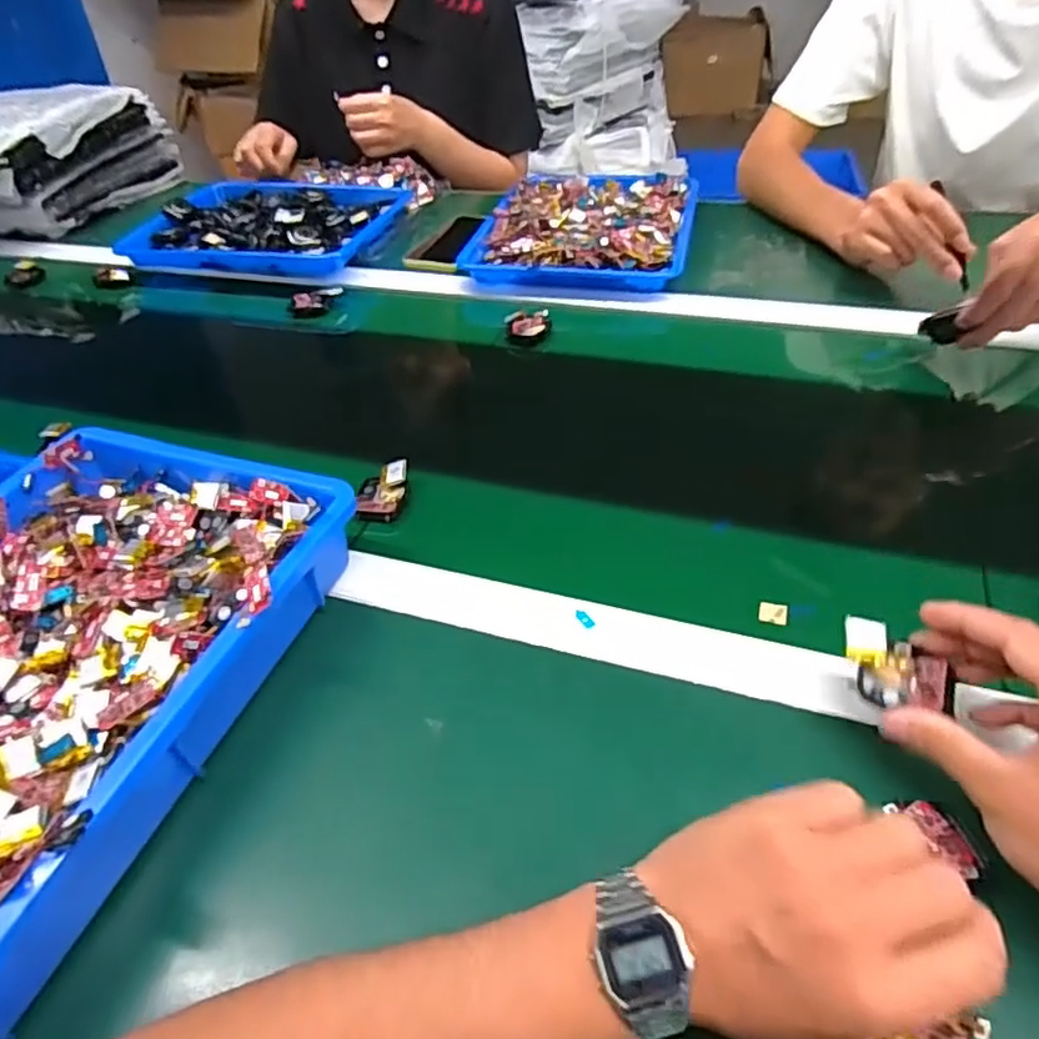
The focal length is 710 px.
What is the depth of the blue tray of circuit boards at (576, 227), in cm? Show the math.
Edge pixels: (466, 245), (687, 258)
True span ≈ 26.3 cm
Apparent span = √((687 - 466)² + (258 - 245)²) = 221 px
Distance from the camera = focal length × true span / apparent span = 710 × 26.3 / 221 = 84.5 cm
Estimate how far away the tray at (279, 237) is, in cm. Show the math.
Edge pixels: (116, 252), (411, 196)
True span ≈ 39.8 cm
Apparent span = √((411 - 116)² + (252 - 196)²) = 300 px
Distance from the camera = focal length × true span / apparent span = 710 × 39.8 / 300 = 94.2 cm
